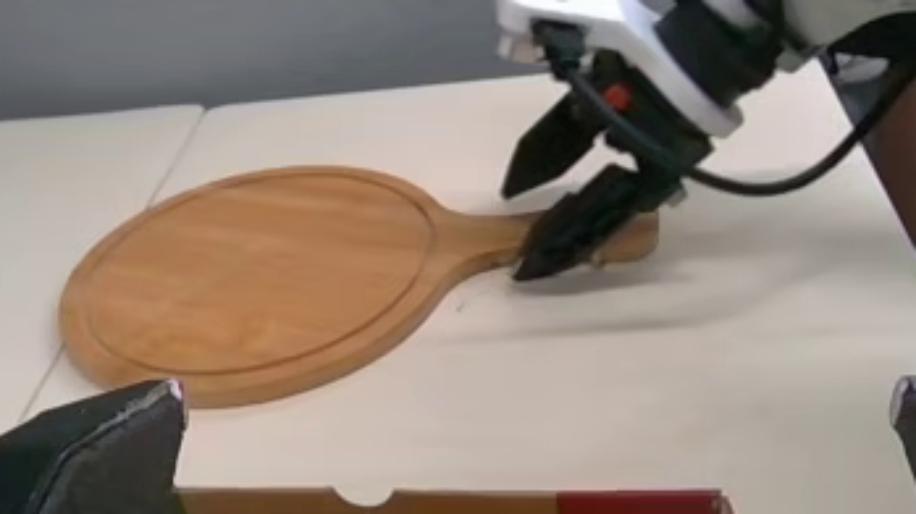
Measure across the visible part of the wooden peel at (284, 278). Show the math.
Real span ~ 22.0 cm
Endpoints: (65, 344), (498, 215)
Apparent span = sqrt((498 - 65)**2 + (344 - 215)**2) = 452 px
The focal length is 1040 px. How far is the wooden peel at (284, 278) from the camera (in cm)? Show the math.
Distance from the camera = focal length * real span / apparent span = 1040 * 22.0 / 452 = 50.6 cm
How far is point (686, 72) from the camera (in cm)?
42.6
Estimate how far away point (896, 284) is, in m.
0.44
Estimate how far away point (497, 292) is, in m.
0.48
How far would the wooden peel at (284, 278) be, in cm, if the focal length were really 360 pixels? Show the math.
Distance from the camera = focal length * real span / apparent span = 360 * 22.0 / 452 = 17.5 cm
